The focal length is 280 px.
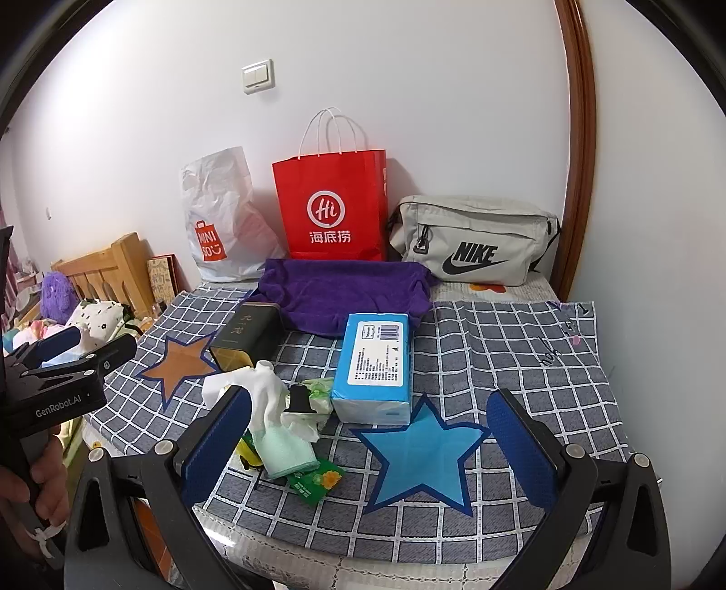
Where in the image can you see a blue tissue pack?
[374,358]

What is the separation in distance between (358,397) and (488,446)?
167 mm

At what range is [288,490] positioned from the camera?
0.257 m

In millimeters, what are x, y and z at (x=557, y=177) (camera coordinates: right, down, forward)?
(487, -339, 541)

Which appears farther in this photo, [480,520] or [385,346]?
[385,346]

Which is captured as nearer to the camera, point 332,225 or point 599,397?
point 599,397

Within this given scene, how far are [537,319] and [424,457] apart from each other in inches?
14.07

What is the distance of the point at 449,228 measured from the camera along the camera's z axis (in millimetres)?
544

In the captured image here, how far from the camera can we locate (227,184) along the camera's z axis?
49.9cm

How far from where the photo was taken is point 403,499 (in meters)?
0.242

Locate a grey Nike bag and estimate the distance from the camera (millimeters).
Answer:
(472, 240), 538 millimeters

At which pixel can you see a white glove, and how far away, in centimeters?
(263,386), 29.6 centimeters

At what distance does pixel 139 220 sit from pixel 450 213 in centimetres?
110.6

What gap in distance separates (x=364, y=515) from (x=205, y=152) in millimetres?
912

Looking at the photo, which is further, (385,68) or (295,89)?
(295,89)

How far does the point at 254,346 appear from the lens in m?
0.382

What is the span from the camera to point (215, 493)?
0.241m

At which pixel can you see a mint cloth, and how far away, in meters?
(284, 449), 0.260 meters

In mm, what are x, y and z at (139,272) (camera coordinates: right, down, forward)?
(-904, -141, 817)

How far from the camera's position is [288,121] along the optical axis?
0.567m

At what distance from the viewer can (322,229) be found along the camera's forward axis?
23.68 inches
